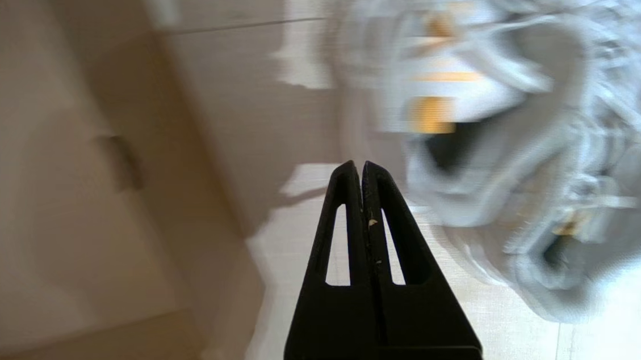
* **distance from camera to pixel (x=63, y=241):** 11.6 inches
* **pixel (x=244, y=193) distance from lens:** 11.3 inches
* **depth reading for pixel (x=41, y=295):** 12.2 inches
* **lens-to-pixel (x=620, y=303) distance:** 11.8 inches
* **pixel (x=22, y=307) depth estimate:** 12.4 inches
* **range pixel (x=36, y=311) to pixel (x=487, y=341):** 15.5 inches
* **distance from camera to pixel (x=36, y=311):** 12.3 inches
